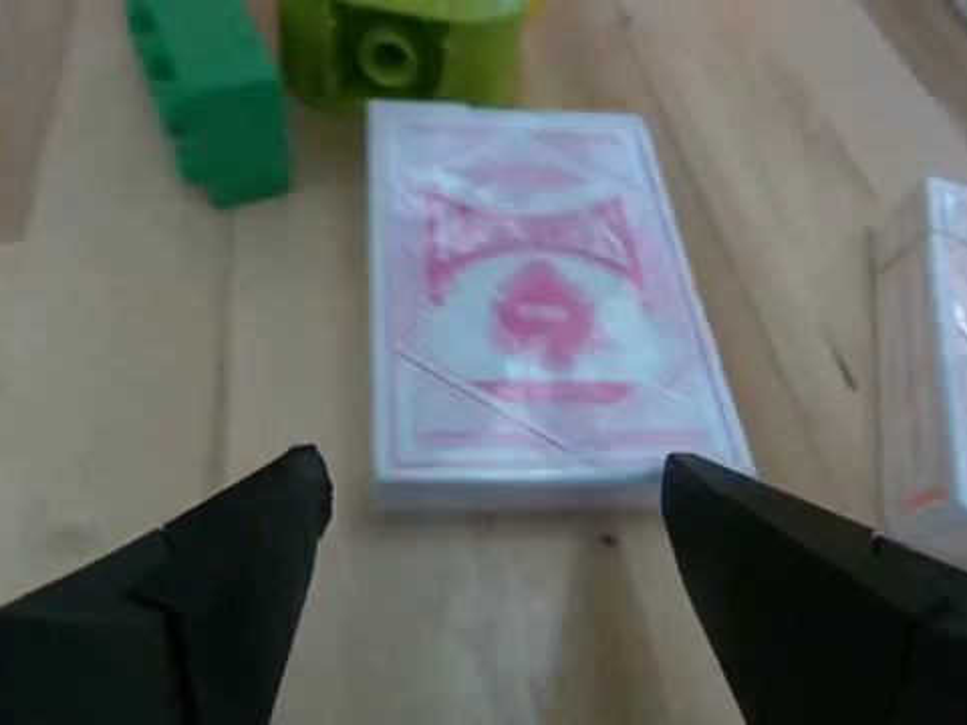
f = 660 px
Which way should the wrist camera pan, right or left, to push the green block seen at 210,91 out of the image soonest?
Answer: right
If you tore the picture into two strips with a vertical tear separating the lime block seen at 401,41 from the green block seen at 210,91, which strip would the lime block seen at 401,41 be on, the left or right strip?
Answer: right
